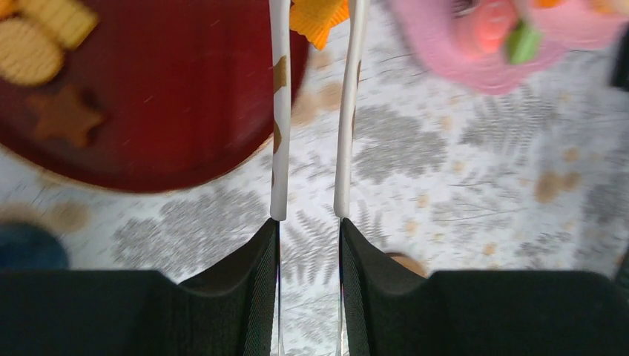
Compared with the surface at (574,120), is the surface at (197,159) closer to the camera?
A) Yes B) No

A) Yes

How far does the surface at (536,236) lie from the point of view of this shot?
A) 28.8 centimeters B) 45.1 centimeters C) 18.4 centimeters D) 70.6 centimeters

B) 45.1 centimeters

Depth estimate for the surface at (297,165), please.
A) 34.0 centimeters B) 68.5 centimeters

A) 34.0 centimeters

From this vantage point, how far off is the surface at (22,30)?
A) 9.9 centimeters B) 24.6 centimeters C) 15.6 centimeters

B) 24.6 centimeters

Using depth, how far is the surface at (297,165) from the surface at (232,155)?
A) 31.8 centimeters B) 14.8 centimeters C) 6.9 centimeters

C) 6.9 centimeters

